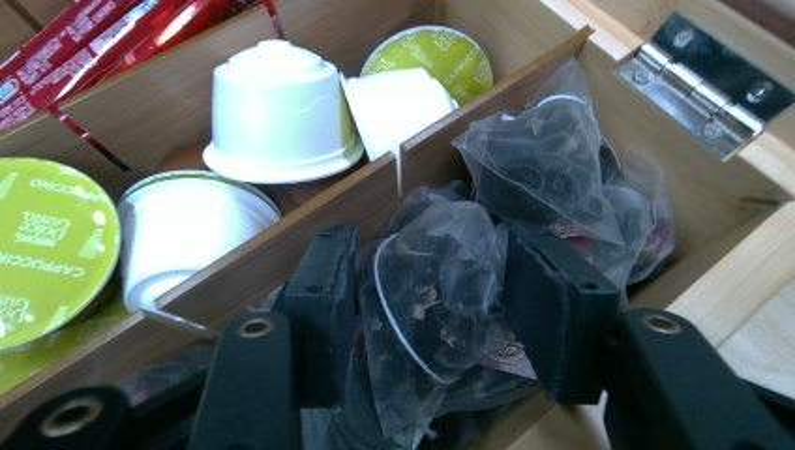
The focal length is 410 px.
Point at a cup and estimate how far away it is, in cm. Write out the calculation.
Position in the image: (285, 141)
Edges: (283, 42), (283, 182)
Apparent span = 182 - 42 = 140 px
Physical span ≈ 4.3 cm
Depth = focal length × physical span / apparent span = 410 × 4.3 / 140 = 12.6 cm
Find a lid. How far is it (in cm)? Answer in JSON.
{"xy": [59, 220], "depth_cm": 10.8}
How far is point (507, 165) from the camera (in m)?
0.103
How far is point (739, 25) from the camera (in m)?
0.103
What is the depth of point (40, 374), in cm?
8.8
